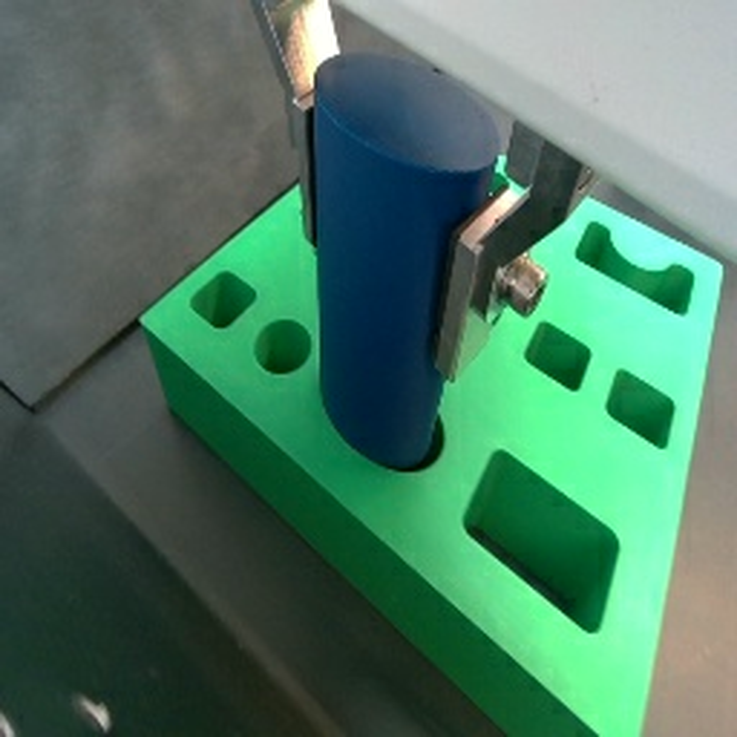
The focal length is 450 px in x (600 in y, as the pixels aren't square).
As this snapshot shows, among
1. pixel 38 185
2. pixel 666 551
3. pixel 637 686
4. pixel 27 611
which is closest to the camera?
pixel 637 686

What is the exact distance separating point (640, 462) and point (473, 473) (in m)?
0.072

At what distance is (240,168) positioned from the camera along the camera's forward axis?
33.0cm

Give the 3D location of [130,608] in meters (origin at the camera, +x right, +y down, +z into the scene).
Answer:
(-0.099, 0.077, 0.194)

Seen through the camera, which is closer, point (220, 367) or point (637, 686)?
point (637, 686)

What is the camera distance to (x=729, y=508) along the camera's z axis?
0.236 m

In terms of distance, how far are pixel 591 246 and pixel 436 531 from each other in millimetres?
197

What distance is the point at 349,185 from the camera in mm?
117

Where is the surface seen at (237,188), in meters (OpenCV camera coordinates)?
(-0.089, -0.100, 0.327)

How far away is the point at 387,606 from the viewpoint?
0.190 metres

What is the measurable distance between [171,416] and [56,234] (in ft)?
0.333

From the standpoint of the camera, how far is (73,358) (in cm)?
25.3

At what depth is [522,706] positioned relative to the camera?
156 millimetres

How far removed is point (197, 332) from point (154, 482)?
64mm

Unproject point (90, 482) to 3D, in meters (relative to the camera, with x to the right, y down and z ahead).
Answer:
(-0.135, 0.042, 0.224)

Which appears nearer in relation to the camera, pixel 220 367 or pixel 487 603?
pixel 487 603

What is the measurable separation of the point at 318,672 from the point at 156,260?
21.0 cm

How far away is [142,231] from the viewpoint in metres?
0.282

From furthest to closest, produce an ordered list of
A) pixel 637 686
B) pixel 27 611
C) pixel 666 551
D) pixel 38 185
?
pixel 38 185 > pixel 27 611 > pixel 666 551 > pixel 637 686

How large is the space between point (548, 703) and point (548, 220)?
4.60 inches

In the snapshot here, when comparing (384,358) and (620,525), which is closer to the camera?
(384,358)

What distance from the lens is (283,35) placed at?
12.4cm

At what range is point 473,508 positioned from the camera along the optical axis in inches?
7.69
